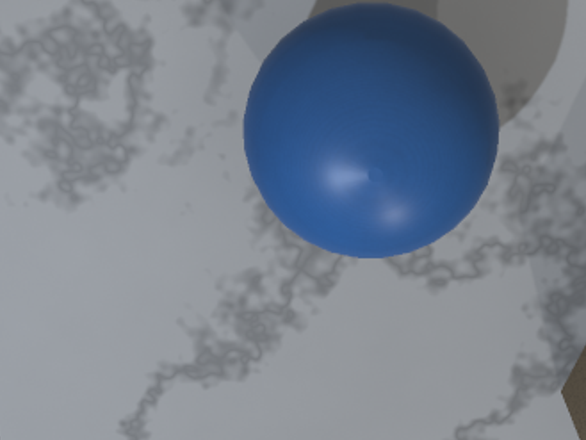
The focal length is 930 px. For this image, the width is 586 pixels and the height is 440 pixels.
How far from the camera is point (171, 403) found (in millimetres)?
317

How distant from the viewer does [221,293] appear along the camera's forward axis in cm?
30.0

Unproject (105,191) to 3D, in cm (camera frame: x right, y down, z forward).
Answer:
(-5.8, -0.9, 28.9)

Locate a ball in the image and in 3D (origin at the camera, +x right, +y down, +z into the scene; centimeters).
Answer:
(371, 130), at (1.8, -2.0, 20.9)

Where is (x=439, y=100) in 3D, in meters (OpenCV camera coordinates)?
(0.034, -0.028, 0.212)

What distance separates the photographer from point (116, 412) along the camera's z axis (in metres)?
0.320

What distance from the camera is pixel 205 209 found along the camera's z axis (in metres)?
0.289

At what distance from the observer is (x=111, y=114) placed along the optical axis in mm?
279

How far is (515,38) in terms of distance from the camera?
0.866 ft

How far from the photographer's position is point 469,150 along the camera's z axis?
217 millimetres

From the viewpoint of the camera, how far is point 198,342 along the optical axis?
0.308m
